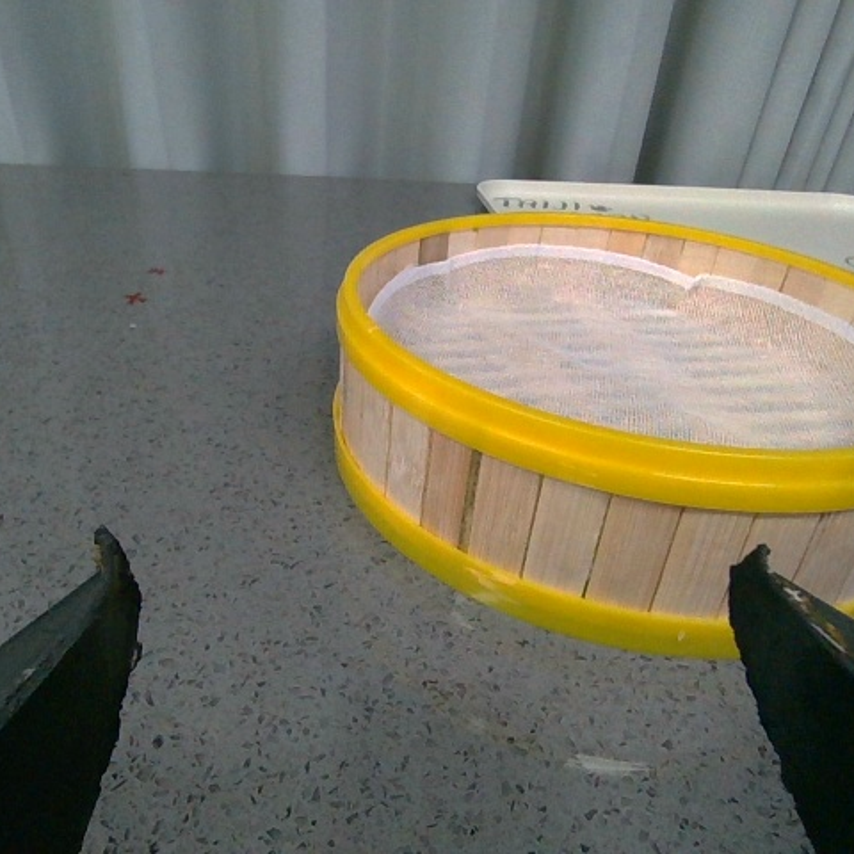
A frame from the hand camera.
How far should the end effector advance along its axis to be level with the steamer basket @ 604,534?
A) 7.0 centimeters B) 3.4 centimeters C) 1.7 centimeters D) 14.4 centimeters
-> A)
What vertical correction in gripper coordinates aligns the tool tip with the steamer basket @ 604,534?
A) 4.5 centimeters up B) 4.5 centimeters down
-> B)
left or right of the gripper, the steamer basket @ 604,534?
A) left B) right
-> B)
